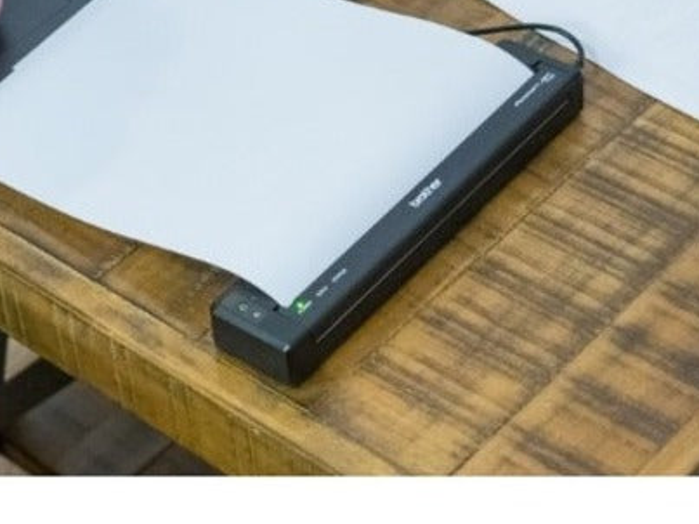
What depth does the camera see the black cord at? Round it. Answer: 2.1 m
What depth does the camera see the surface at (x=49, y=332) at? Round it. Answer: 2.0 m
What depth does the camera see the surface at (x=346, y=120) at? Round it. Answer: 2.0 m
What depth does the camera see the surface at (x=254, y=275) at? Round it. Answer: 1.9 m
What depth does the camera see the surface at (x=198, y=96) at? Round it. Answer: 2.0 m
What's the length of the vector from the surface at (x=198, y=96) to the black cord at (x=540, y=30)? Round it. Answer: 0.2 m
